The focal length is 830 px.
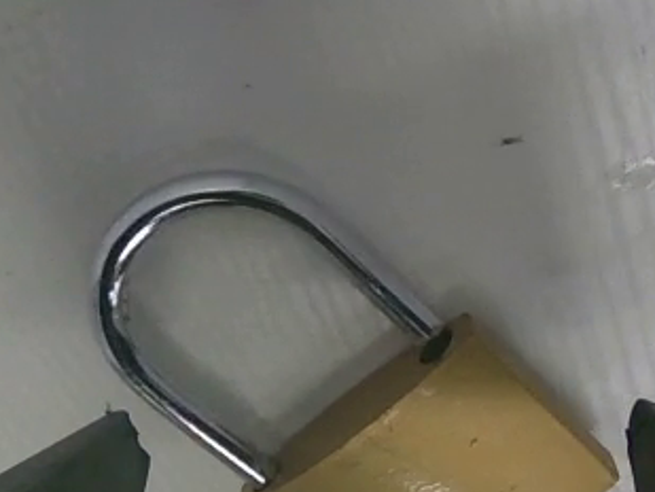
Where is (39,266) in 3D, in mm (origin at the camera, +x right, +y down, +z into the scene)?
(-57, 4, 168)

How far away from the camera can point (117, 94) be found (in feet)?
0.50

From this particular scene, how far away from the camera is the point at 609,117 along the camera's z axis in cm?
15.0

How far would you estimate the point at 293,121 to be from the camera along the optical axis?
153mm

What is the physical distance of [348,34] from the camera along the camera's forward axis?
146 millimetres

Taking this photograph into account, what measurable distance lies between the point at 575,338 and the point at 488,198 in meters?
0.04

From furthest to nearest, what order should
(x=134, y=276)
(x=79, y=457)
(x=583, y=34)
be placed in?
(x=134, y=276) > (x=583, y=34) > (x=79, y=457)

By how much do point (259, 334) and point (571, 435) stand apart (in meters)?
0.07

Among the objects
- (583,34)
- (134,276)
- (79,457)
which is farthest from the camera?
(134,276)

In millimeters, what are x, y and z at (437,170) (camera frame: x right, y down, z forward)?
(21, -14, 156)

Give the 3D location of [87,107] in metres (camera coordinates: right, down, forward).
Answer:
(-0.042, -0.024, 0.154)

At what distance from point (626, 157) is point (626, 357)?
45 millimetres

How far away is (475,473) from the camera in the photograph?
0.17 meters

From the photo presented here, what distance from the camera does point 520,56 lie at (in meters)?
0.15

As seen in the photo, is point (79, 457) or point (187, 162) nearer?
point (79, 457)

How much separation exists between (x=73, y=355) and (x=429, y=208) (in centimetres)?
8.1

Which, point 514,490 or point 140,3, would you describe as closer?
point 140,3

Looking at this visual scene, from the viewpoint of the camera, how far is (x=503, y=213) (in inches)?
6.24

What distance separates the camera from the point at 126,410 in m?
0.18

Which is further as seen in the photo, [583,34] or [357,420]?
[357,420]

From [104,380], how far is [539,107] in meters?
0.11

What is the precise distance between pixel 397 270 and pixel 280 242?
0.93 inches

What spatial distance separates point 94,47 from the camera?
14.9 centimetres
